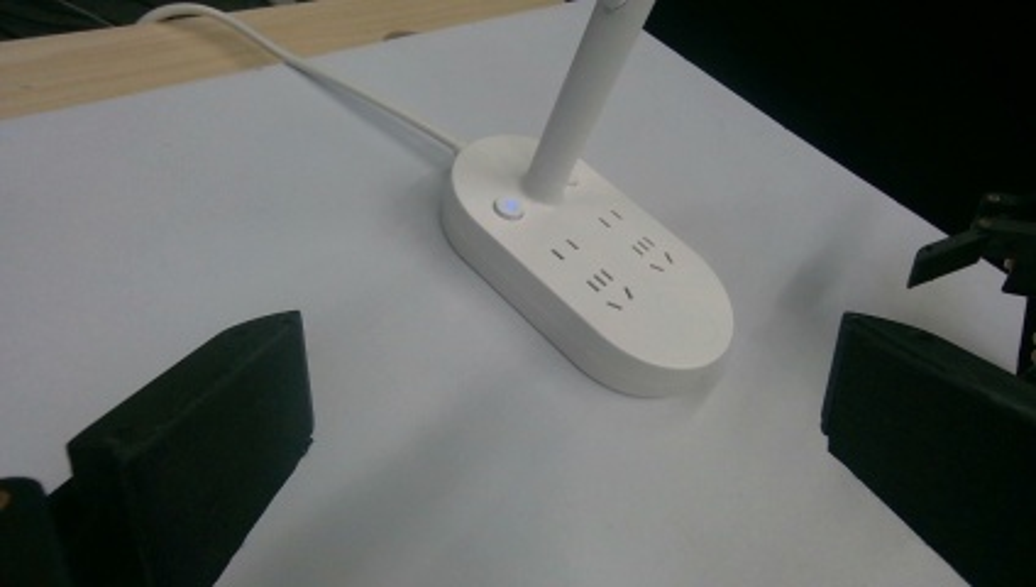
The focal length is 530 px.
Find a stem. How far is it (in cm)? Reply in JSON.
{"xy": [575, 99], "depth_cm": 24.4}
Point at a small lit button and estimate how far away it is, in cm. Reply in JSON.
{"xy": [509, 209], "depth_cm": 27.6}
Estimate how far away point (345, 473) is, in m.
0.206
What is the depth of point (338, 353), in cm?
23.5
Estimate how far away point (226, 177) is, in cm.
27.5
